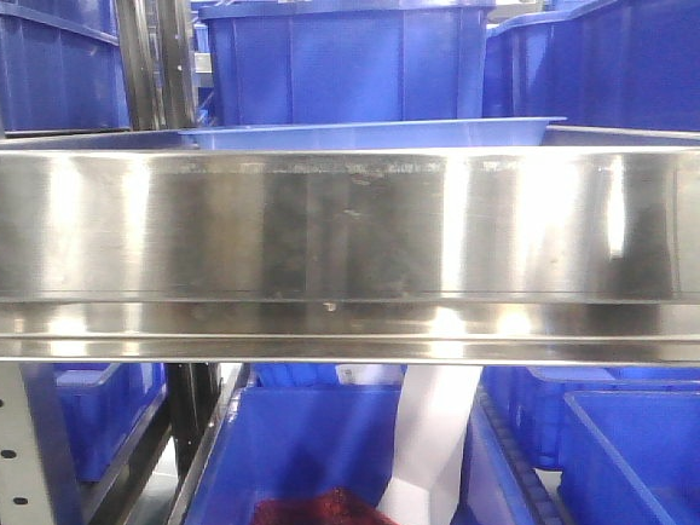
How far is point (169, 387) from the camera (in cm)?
124.9
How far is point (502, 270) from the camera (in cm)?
26.7
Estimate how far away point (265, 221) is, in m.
0.267
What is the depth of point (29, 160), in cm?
26.3
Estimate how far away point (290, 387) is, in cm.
92.3
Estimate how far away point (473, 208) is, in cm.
25.9
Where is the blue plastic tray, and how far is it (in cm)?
(512, 131), 49.4 cm
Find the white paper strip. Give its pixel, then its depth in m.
(437, 402), 0.842 m
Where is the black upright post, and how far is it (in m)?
(155, 35), 0.981 m
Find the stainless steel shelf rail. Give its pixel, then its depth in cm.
(516, 255), 26.5 cm
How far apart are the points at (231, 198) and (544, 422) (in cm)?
84.8
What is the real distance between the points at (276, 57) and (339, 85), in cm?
8.4
